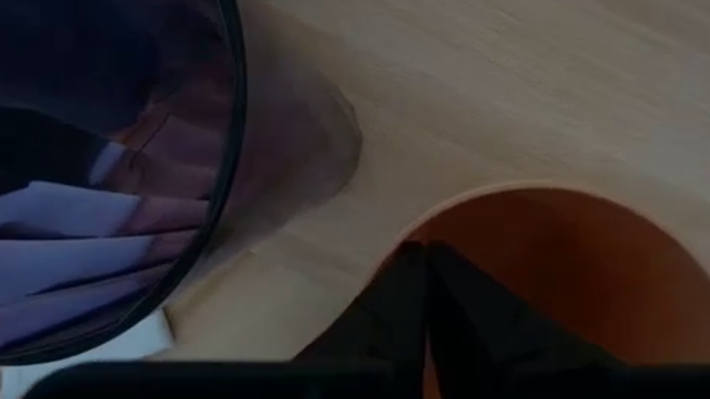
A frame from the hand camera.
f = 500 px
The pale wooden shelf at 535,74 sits 0.215 metres from the camera.
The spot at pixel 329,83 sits 0.223 metres from the camera.
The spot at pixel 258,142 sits 0.084 metres from the camera.
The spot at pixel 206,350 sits 0.304 metres from the camera.
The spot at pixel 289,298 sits 0.290 metres from the camera.
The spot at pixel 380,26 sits 0.228 metres from the camera.
